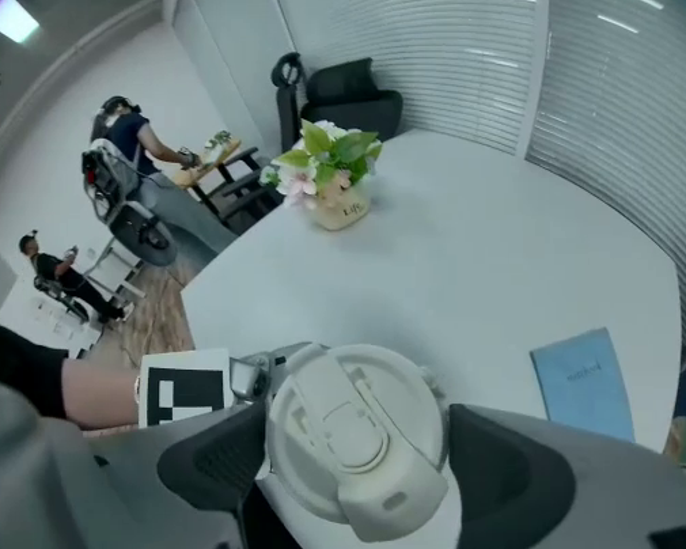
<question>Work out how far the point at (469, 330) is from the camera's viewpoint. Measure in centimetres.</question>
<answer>It's 26.1 centimetres away.</answer>
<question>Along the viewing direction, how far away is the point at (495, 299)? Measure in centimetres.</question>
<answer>Roughly 27.6 centimetres.</answer>
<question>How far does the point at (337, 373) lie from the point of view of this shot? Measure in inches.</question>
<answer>3.3 inches.</answer>
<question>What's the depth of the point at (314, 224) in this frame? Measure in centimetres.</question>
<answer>I'd estimate 49.4 centimetres.</answer>
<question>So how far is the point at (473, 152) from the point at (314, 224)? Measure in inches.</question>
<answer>My estimate is 21.5 inches.</answer>
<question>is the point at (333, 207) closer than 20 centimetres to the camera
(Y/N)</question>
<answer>N.</answer>
